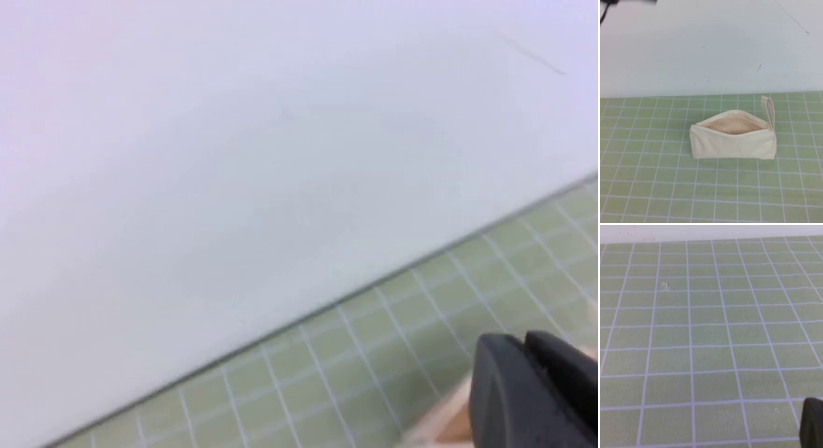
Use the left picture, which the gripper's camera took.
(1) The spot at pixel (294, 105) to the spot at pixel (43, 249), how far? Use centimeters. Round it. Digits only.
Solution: 22
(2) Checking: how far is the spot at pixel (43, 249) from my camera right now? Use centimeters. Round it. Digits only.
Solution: 44
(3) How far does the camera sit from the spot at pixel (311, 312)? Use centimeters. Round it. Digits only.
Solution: 64
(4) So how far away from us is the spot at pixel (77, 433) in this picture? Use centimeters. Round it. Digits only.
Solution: 59
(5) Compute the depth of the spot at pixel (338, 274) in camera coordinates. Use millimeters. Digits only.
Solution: 630
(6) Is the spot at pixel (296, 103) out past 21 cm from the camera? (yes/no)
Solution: yes
